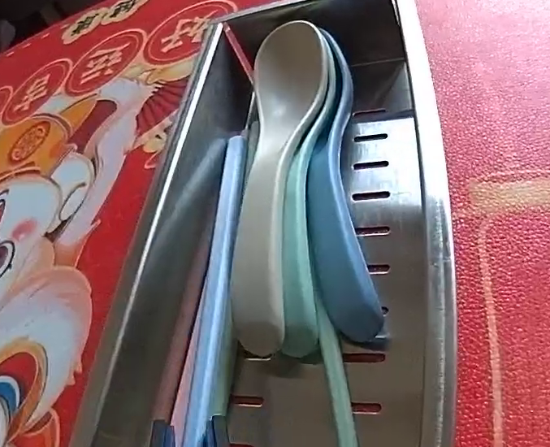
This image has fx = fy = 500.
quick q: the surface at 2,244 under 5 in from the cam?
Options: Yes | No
No

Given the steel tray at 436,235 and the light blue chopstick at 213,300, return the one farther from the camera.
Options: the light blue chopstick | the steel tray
the light blue chopstick

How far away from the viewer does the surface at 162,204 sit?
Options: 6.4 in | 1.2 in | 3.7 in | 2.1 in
6.4 in

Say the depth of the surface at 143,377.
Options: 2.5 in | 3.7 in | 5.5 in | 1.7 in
5.5 in

